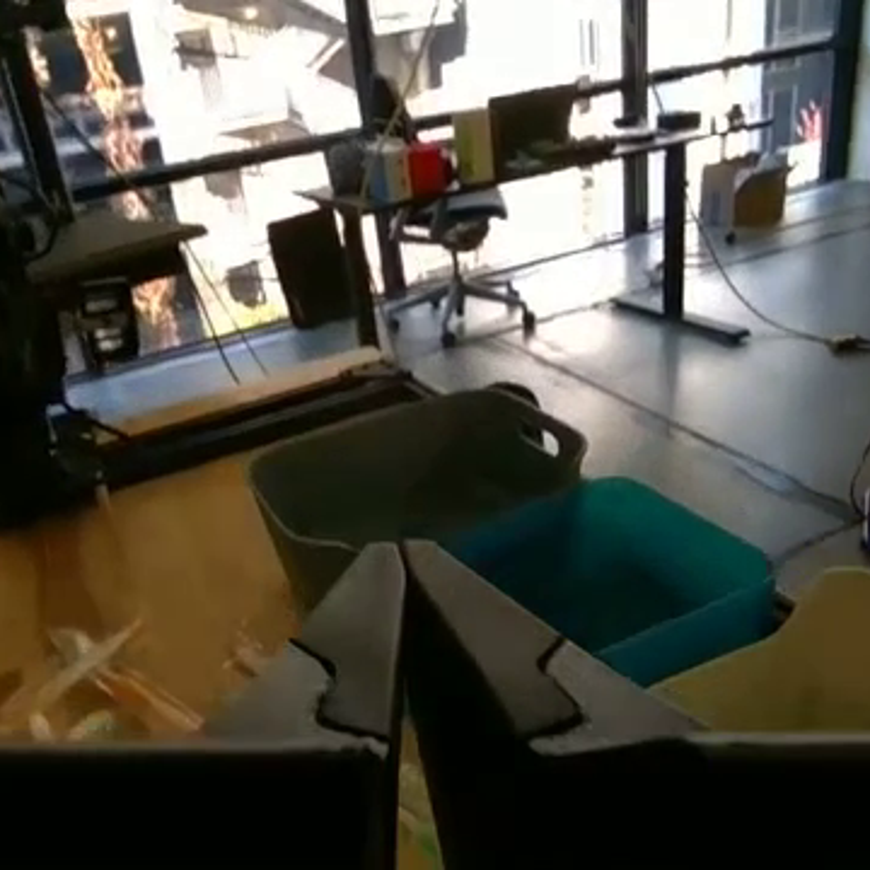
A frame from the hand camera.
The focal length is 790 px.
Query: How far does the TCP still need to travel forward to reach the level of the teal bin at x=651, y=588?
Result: Around 30 centimetres
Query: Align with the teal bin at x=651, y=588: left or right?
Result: Right
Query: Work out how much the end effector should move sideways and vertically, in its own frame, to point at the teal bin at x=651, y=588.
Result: 17 centimetres to the right, then 19 centimetres down
